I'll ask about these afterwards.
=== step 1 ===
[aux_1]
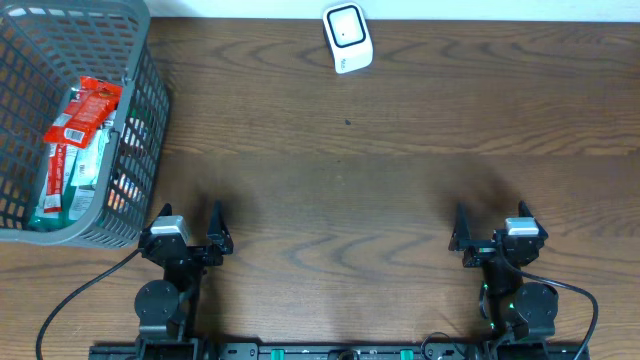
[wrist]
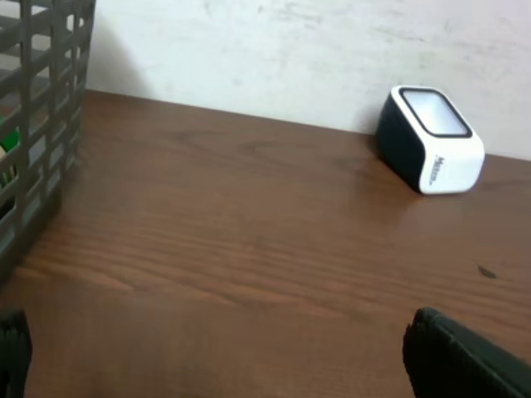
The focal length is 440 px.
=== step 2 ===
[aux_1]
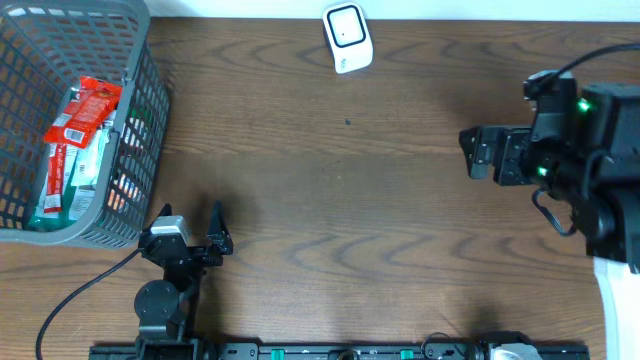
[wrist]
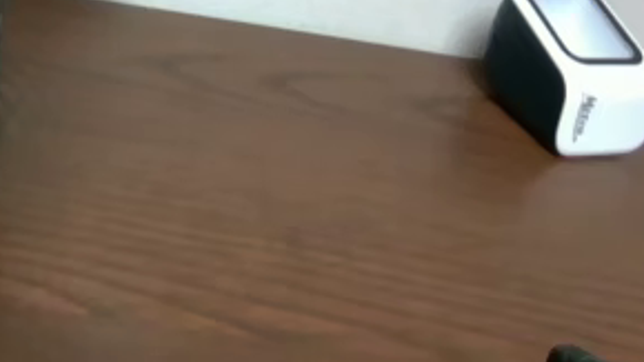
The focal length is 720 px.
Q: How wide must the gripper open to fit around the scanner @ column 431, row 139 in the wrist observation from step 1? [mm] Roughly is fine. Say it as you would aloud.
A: one hundred forty-two millimetres
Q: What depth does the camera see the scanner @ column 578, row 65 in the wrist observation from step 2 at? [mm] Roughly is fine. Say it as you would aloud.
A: four hundred eighty-three millimetres
